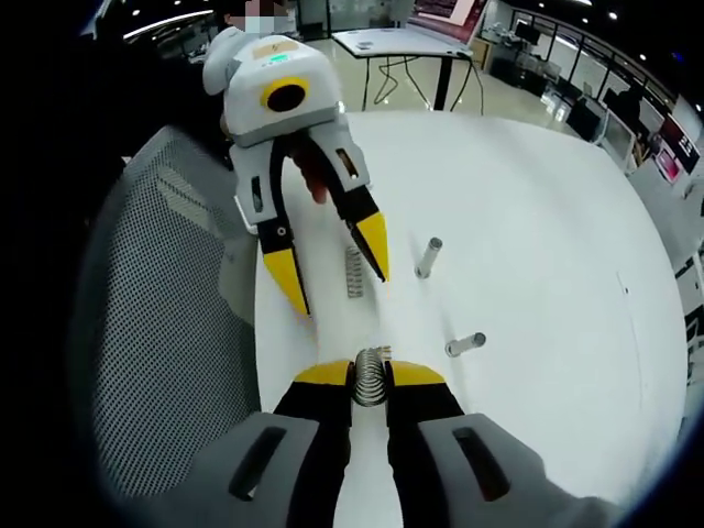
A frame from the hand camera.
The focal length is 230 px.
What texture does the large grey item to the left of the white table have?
It has a mesh-like texture covered in many tiny holes.
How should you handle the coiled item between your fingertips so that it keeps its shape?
Grip it gently without crushing it.
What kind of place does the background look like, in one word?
Office
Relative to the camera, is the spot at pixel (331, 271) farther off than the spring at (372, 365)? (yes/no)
yes
